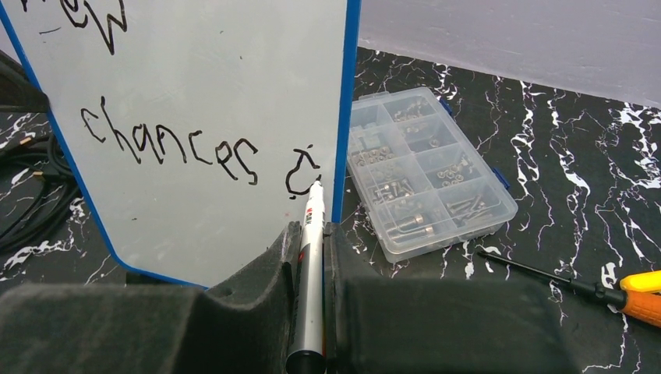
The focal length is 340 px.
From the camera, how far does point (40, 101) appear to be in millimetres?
218

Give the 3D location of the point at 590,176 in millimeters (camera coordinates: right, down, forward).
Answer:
(306, -16, 395)

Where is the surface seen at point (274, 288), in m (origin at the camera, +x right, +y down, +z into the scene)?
(-0.012, 0.022, 0.075)

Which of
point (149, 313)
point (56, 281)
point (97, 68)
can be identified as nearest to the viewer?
point (149, 313)

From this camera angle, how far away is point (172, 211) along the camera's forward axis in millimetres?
252

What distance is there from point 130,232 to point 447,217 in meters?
0.282

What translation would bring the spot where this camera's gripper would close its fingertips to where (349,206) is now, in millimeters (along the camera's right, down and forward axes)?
(29, 1, 229)

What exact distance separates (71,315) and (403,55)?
0.584 metres

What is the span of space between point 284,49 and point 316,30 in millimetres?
19

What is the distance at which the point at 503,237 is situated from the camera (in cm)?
35.3

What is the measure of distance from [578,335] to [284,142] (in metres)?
0.306

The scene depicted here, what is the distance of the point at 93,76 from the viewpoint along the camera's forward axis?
0.665ft

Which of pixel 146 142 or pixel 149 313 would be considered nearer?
pixel 149 313

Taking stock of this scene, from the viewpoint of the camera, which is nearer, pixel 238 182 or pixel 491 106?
pixel 238 182

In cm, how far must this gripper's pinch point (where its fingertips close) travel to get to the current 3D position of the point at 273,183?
7.2

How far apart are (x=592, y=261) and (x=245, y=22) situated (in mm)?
378

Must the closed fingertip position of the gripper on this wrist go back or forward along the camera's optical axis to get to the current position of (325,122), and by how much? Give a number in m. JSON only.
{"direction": "forward", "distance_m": 0.031}

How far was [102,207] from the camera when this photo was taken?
27.1 cm

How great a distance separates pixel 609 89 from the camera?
1.544 ft

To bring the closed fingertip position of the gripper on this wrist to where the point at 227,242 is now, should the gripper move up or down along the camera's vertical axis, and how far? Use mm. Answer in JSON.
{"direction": "down", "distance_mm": 22}

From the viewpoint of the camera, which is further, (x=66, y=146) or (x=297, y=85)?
(x=66, y=146)

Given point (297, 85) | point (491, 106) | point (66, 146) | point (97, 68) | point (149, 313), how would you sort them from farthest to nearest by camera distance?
point (491, 106)
point (66, 146)
point (97, 68)
point (297, 85)
point (149, 313)

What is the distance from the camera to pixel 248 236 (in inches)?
9.62

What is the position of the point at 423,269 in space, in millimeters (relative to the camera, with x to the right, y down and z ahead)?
(92, 79, 334)

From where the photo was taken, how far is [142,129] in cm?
21.7

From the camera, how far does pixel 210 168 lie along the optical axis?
22.0cm

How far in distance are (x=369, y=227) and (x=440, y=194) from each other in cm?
8.1
